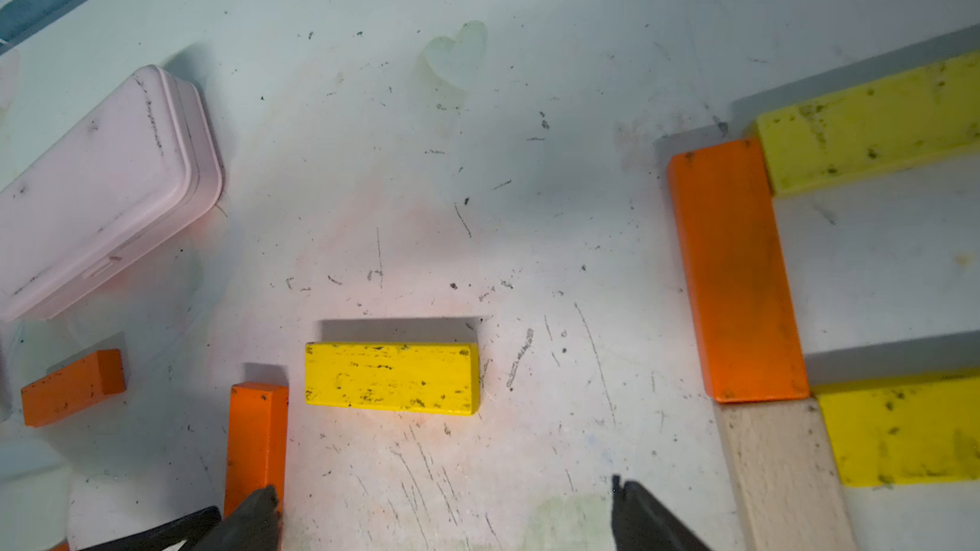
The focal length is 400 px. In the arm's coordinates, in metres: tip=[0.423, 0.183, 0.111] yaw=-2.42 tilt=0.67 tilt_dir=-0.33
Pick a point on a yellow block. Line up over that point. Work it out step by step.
Yellow block: at (391, 377)
Going straight down, the gripper lands at: (515, 414)
Error right in the image ≈ -0.056 m
Error up in the image ≈ 0.015 m
Image right, in the arm's axes = (cos(yaw), sin(yaw)) = (cos(-2.42), sin(-2.42)) = (-0.751, -0.661)
Image up, in the arm's axes = (-sin(yaw), cos(yaw)) = (0.661, -0.751)
Move = error right × image right + error up × image up = -0.056 × (-0.751, -0.661) + 0.015 × (0.661, -0.751) = (0.052, 0.026) m
New position = tip + move = (0.423, 0.183) + (0.052, 0.026) = (0.475, 0.209) m
Distance to move = √(0.052² + 0.026²) = 0.058 m
Lined up before the move (within 0.02 m)? 0.058 ≥ 0.02, so no
